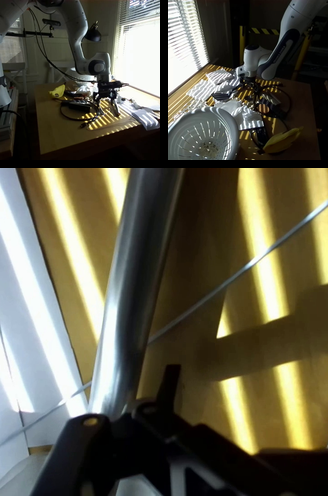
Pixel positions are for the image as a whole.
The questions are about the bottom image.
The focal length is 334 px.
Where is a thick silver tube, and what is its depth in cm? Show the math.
Position in the image: (135, 282)
Endpoints: (107, 284), (157, 295)
Apparent span = sqrt((157 - 107)**2 + (295 - 284)**2) = 51 px
True span ~ 2.0 cm
Depth = focal length * true span / apparent span = 334 * 2.0 / 51 = 13.1 cm
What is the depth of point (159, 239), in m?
0.135
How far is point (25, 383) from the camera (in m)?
0.179
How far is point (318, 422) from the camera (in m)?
0.172
